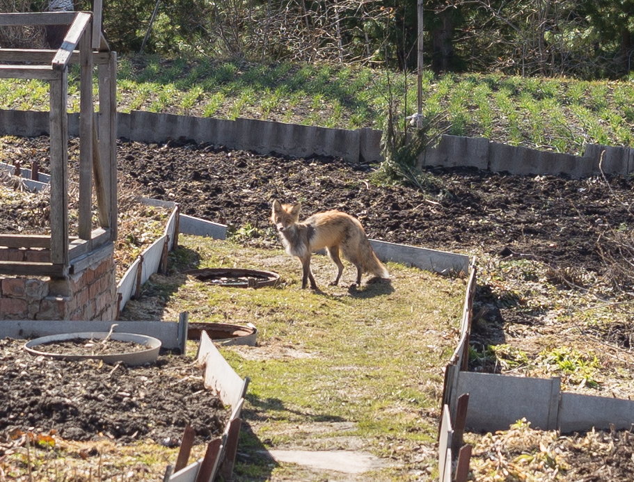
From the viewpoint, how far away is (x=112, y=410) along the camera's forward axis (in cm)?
1123

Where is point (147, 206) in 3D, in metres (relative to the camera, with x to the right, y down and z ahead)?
(-2.37, -0.48, 26.95)

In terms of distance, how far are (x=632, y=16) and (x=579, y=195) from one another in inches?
964

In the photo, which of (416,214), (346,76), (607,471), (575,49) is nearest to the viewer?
(607,471)

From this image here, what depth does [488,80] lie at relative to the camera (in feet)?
152

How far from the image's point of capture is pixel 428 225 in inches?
1080

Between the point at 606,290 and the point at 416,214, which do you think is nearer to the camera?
the point at 606,290

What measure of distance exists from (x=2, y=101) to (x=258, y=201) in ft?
49.3

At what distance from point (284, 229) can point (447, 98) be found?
66.6ft

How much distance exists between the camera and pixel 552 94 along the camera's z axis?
141 feet

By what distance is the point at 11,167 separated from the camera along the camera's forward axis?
2837cm

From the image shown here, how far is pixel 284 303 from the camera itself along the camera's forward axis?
67.7 feet

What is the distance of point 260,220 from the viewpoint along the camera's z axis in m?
28.0

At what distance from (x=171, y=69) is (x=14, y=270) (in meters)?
34.8

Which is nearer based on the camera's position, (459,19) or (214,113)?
(214,113)

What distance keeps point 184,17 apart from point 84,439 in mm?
52752

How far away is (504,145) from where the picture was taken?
33.6 m

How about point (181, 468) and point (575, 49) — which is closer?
point (181, 468)

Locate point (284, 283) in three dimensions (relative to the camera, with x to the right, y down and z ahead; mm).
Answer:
(-379, 503, 22906)

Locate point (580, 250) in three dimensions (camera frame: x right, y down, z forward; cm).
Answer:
(335, 12, 2466)

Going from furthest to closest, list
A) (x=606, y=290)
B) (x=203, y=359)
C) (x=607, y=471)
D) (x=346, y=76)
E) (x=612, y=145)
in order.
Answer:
(x=346, y=76) > (x=612, y=145) > (x=606, y=290) > (x=203, y=359) > (x=607, y=471)

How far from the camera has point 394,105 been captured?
37250 millimetres

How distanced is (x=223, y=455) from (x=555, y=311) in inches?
409
